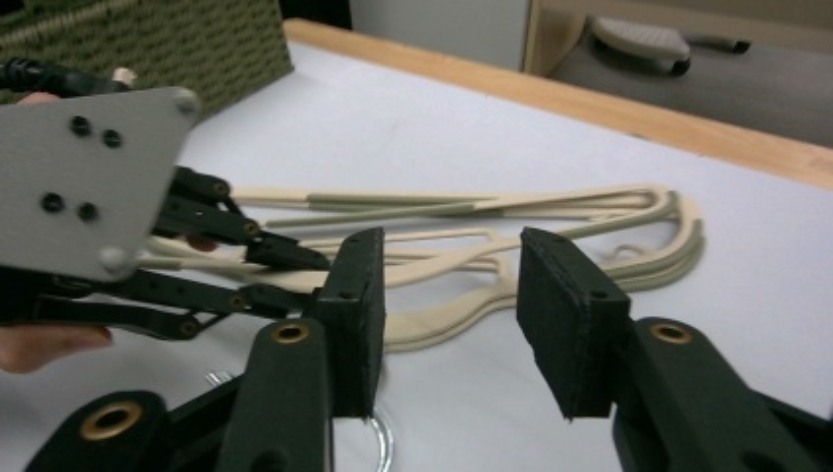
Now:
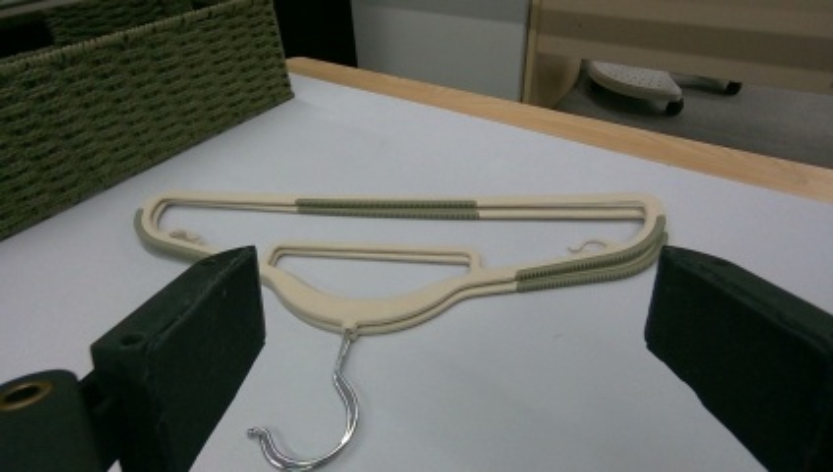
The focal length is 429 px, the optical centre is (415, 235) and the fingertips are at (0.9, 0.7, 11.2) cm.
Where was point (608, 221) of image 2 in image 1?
[639, 221]
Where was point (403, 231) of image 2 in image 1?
[425, 231]
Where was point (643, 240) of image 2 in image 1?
[681, 247]
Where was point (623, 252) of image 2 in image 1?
[661, 260]
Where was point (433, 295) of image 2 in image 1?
[462, 309]
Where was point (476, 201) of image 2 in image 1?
[500, 198]
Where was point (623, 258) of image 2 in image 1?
[660, 267]
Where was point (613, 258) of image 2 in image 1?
[650, 268]
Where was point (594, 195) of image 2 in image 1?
[625, 193]
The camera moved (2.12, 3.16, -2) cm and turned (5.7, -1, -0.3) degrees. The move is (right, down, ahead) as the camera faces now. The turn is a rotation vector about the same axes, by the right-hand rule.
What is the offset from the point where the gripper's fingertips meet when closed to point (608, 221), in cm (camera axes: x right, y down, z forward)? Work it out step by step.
Same point in image 1: (639, 221)
Lens distortion: small
Corrected for the turn = (639, 221) rotated by (-5.7, 1, 0.3) degrees = (649, 265)
Shift in y = 265 - 221 = 44 px
Pixels from centre = 265 - 235 = 30 px
Depth = (focal length · move down - pixels from centre · move ahead) / shift = (429 · 3.16 - 30 · (-2)) / 44 = (1355.64 - (-60)) / 44 = 1415.64 / 44 = 32.2 cm
Right of the camera = (x - centre x) · depth / focal length = (608 - 415) · 32.2 / 429 = 14.5 cm
Down from the camera = (y - centre y) · depth / focal length = (221 - 235) · 32.2 / 429 = -1.1 cm
From the fingertips = (right, down, depth) - fingertips = (14.5, -1.1, 32.2) - (0.9, 0.7, 11.2) = (13.6, -1.8, 21.0) cm
If I closed now, would that point be between the fingertips? no
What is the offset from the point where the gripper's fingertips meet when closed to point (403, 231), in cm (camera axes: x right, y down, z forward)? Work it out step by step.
Same point in image 1: (425, 231)
Lens distortion: small
Corrected for the turn = (425, 231) rotated by (-5.7, 1, 0.3) degrees = (432, 274)
Shift in y = 274 - 231 = 43 px
Pixels from centre = 274 - 235 = 39 px
Depth = (focal length · move down - pixels from centre · move ahead) / shift = (429 · 3.16 - 39 · (-2)) / 43 = (1355.64 - (-78)) / 43 = 1433.64 / 43 = 33.3 cm
Right of the camera = (x - centre x) · depth / focal length = (403 - 415) · 33.3 / 429 = -0.9 cm
Down from the camera = (y - centre y) · depth / focal length = (231 - 235) · 33.3 / 429 = -0.3 cm
From the fingertips = (right, down, depth) - fingertips = (-0.9, -0.3, 33.3) - (0.9, 0.7, 11.2) = (-1.8, -1.0, 22.1) cm
If I closed now, would that point be between the fingertips? no
